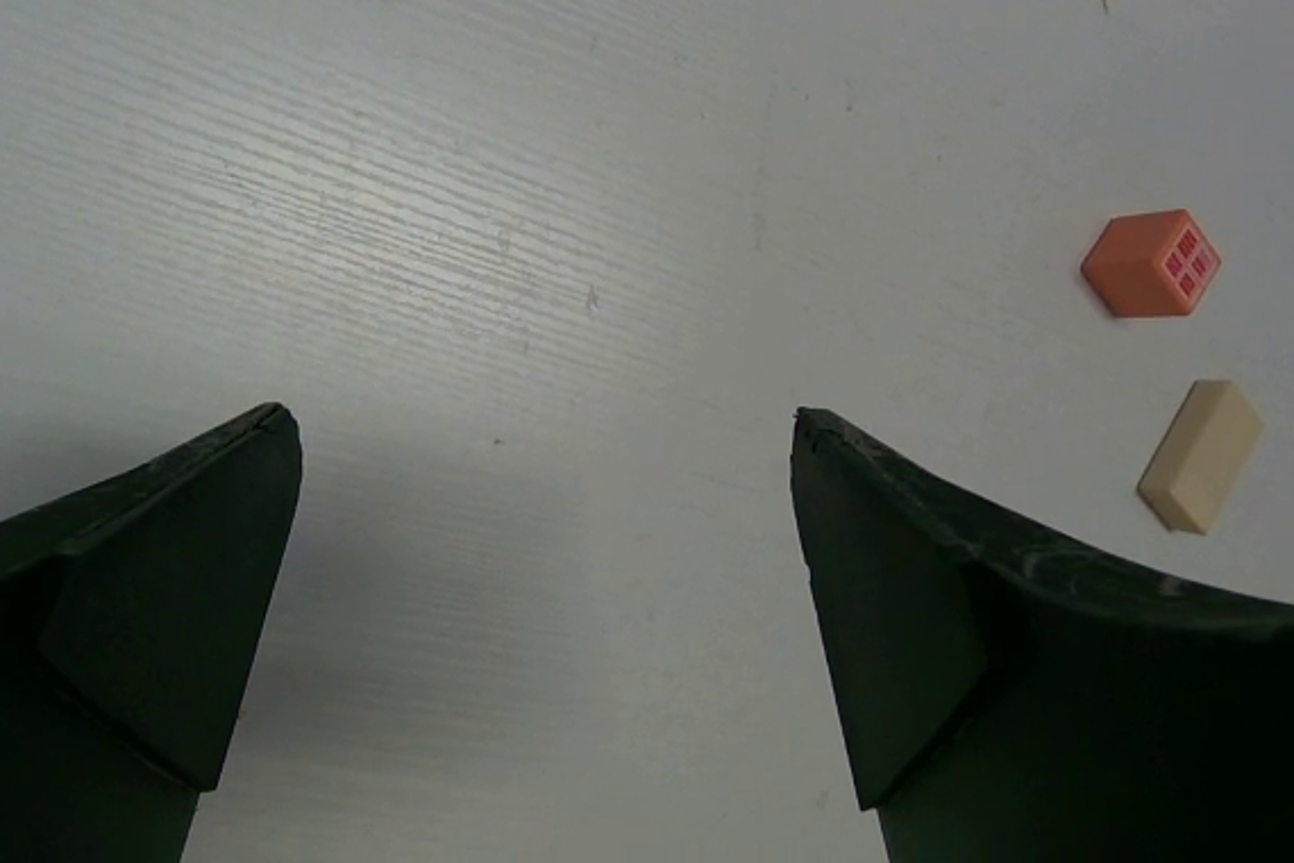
> How long is the brown block at x=1208, y=443, measured along its longest visible side, in cm?
6.4
> What width must the gripper clear to close on the brown block at x=1208, y=443, in cm?
3.3
> how far the brown block at x=1208, y=443 from the cube at x=1152, y=262
Answer in cm.
9.1
